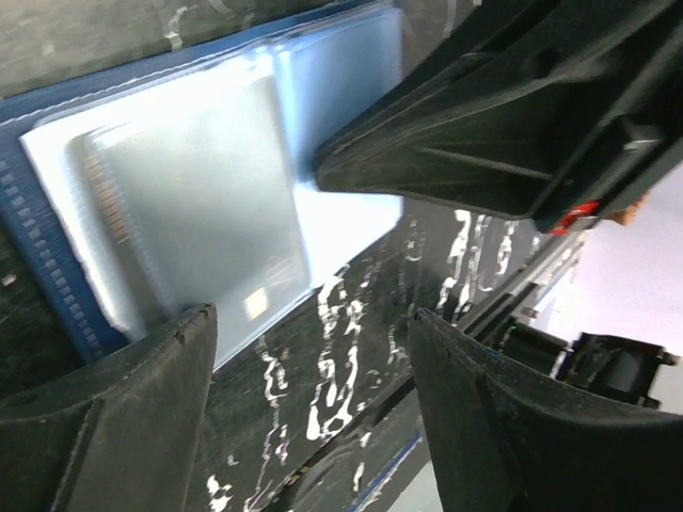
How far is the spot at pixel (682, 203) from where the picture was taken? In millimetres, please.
587mm.
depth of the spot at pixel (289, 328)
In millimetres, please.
204mm.
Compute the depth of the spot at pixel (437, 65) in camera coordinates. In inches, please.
5.8in.
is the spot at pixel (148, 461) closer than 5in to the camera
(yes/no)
Yes.
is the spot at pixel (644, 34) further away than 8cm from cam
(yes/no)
Yes.
